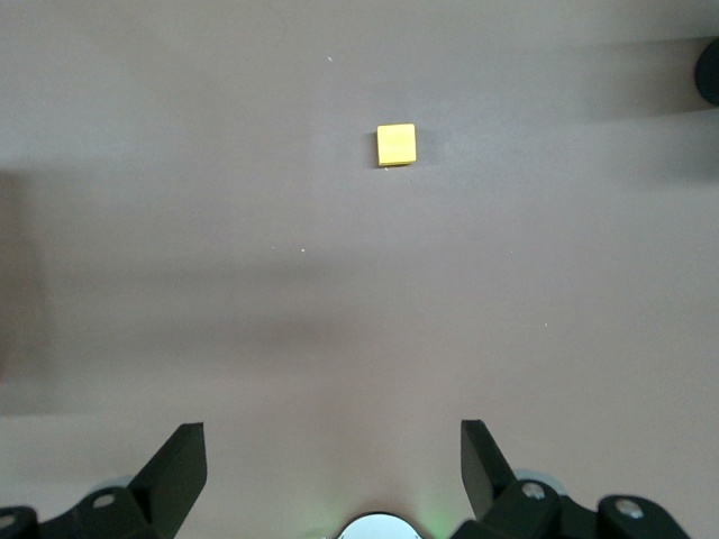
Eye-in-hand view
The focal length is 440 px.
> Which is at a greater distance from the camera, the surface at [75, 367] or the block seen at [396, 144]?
The surface at [75, 367].
